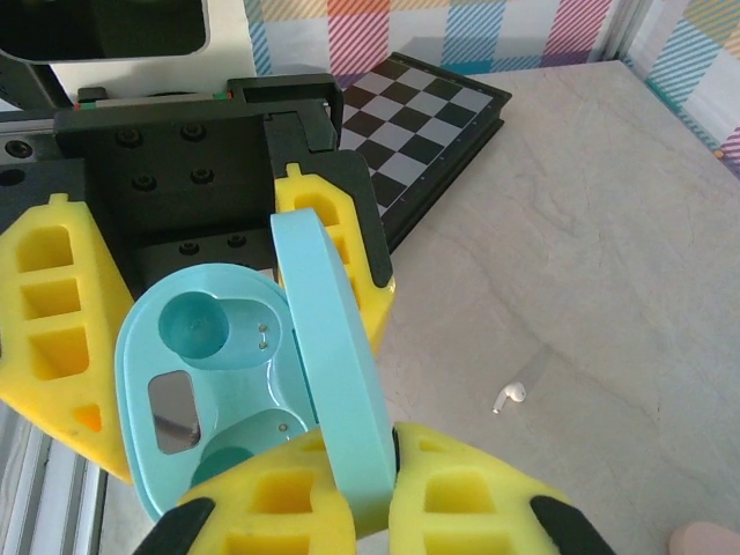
The gripper's vertical error to the charging case at (x=221, y=383), expressed in its own frame, is 1.1 centimetres up.
The camera sees the charging case at (x=221, y=383) at a depth of 9.6 centimetres.
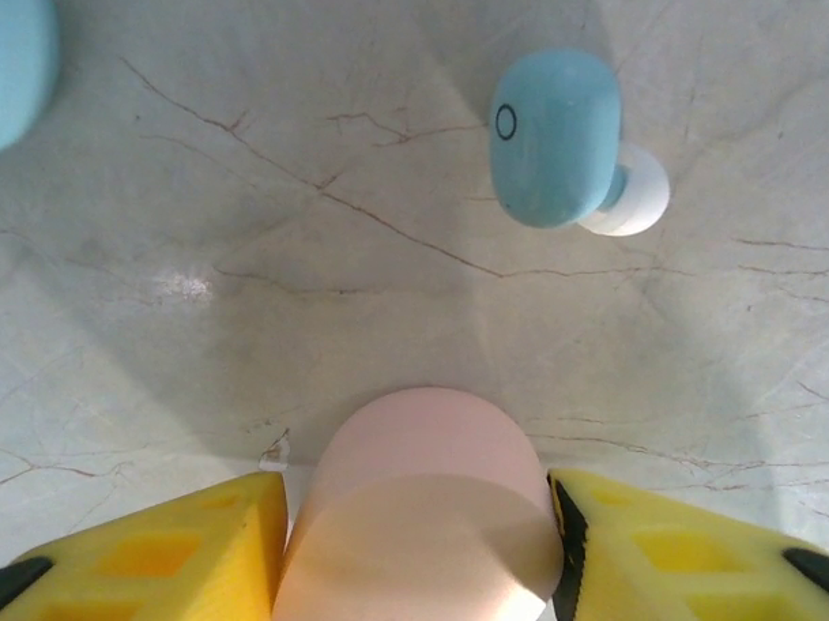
The gripper's vertical error to the pale blue earbud at (x=561, y=138), expressed in its own frame, is 6.2 centimetres up.
The camera sees the pink pebble-shaped charging case at (x=425, y=497) at a depth of 8.1 centimetres.
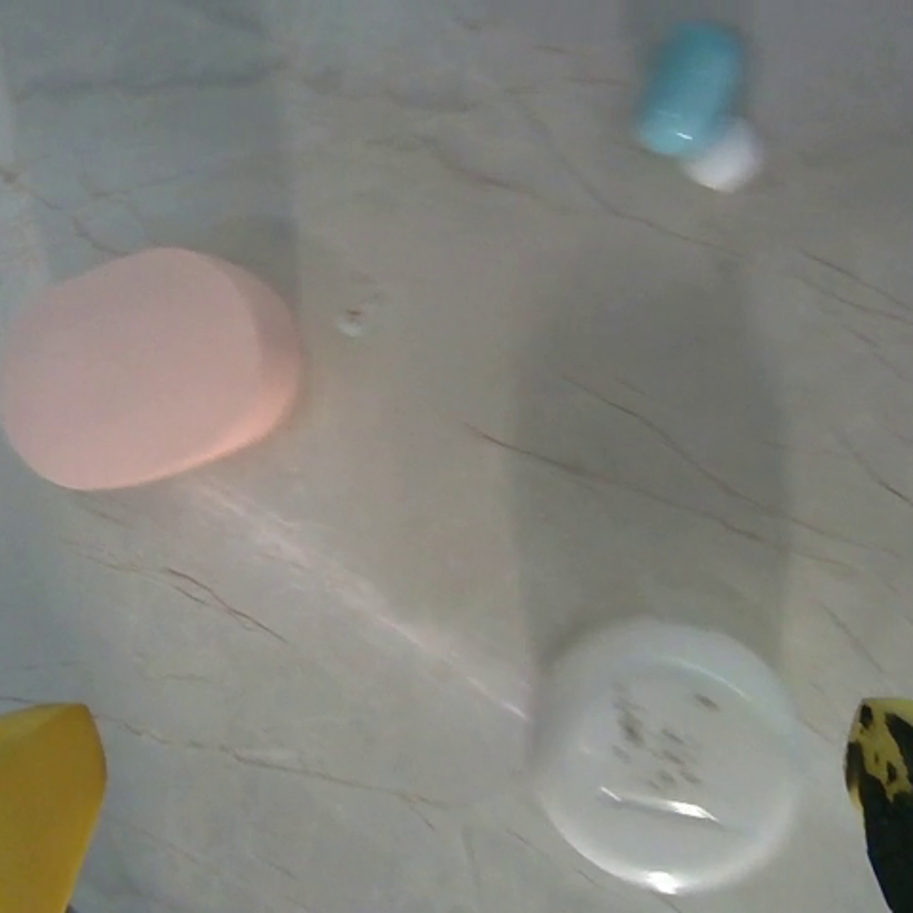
The gripper's vertical error to the white case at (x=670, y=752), expressed in its own frame, is 3.3 centimetres down.
The camera sees the white case at a depth of 13.3 centimetres.
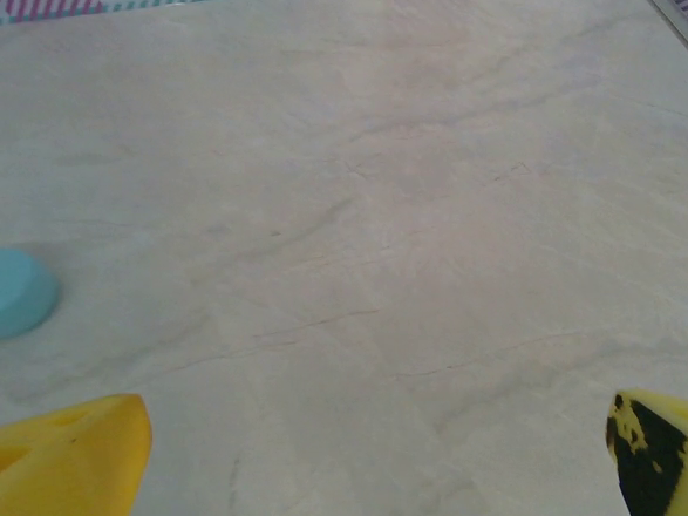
The camera sees the blue case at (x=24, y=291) at a depth of 21.2 centimetres.
